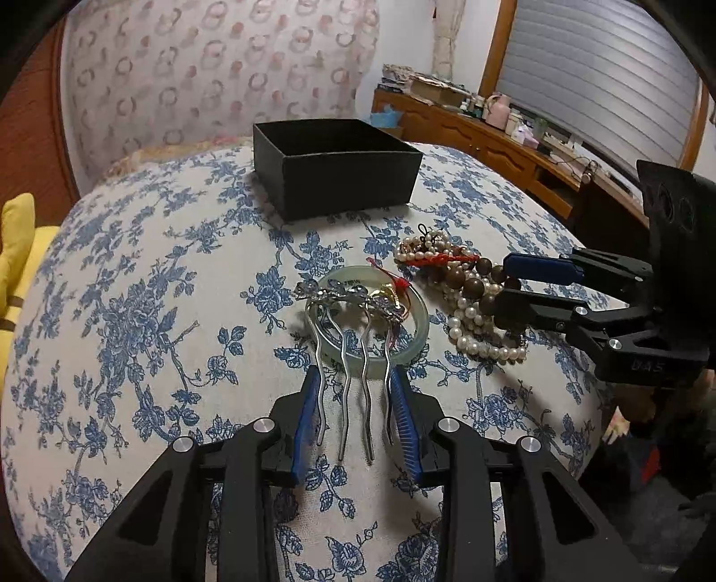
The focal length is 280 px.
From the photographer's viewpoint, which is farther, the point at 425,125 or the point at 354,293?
the point at 425,125

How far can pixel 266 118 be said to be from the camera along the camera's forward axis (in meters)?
1.62

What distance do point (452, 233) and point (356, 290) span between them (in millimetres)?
131

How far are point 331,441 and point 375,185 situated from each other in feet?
0.65

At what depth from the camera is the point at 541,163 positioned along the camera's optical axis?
976mm

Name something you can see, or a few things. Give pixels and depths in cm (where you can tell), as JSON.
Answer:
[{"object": "open black box", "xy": [338, 173], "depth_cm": 19.5}, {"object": "metal hair comb", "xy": [344, 295], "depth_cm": 15.1}, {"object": "bed", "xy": [134, 314], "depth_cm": 13.3}, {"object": "pale green bangle", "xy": [414, 331]}]

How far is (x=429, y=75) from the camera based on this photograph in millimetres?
1326

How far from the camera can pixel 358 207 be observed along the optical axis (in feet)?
0.77

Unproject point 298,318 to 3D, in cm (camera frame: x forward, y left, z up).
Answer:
(15.3, 3.4, -0.8)

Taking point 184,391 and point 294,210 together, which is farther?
point 294,210

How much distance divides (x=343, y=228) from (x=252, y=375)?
13.8cm

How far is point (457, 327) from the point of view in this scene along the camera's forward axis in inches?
6.28

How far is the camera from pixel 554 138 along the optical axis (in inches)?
45.17

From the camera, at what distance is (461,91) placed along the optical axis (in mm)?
1331

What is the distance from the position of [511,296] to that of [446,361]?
0.05 meters

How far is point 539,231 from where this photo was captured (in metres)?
0.30

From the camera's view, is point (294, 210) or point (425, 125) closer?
point (294, 210)

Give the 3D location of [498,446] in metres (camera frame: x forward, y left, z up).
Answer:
(0.070, -0.045, -0.045)
